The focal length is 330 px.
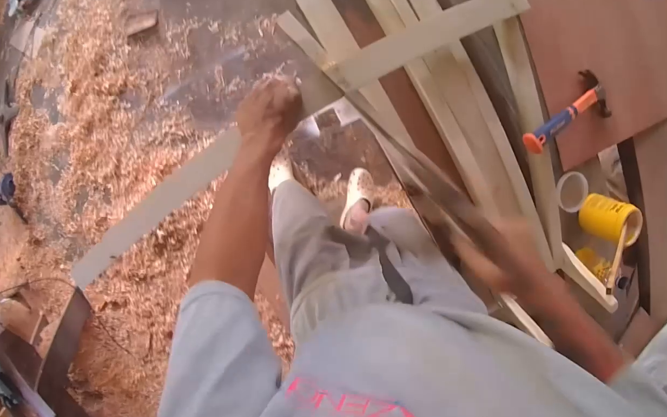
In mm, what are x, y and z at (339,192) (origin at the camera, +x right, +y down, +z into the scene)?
(27, -71, 1451)

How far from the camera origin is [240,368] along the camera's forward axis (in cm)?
24.0

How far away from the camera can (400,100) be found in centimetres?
59.6

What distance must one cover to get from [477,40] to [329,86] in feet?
0.979

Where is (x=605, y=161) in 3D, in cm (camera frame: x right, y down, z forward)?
(93.7, -16.5, 87.0)

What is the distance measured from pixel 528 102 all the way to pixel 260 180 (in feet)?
1.577

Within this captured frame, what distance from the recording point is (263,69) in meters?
1.319

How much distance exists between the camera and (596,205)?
0.555 m

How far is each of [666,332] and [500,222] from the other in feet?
3.257

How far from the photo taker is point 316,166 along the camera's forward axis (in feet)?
4.738

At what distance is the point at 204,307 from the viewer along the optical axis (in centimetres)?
28.7

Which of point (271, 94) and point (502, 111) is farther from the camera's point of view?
point (502, 111)

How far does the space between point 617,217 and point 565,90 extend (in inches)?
11.72

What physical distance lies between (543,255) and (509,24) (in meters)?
0.468

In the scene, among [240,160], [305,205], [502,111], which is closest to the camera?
[240,160]

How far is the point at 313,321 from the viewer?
0.488 m

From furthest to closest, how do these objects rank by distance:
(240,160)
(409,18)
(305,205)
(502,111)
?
(305,205) > (502,111) > (409,18) > (240,160)

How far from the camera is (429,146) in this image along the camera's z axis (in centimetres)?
60.9

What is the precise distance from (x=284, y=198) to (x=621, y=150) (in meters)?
0.922

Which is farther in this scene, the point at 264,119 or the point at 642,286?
the point at 642,286

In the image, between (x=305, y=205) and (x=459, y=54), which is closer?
(x=459, y=54)

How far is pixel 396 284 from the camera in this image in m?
0.478

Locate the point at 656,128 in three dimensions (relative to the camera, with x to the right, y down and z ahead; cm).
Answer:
(90.4, -23.2, 59.1)
